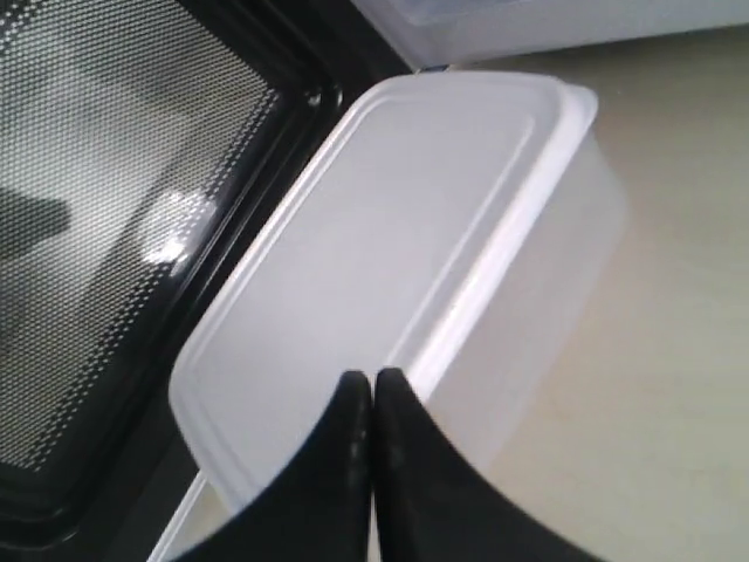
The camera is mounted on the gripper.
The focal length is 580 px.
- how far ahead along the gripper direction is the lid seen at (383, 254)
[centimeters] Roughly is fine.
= 10
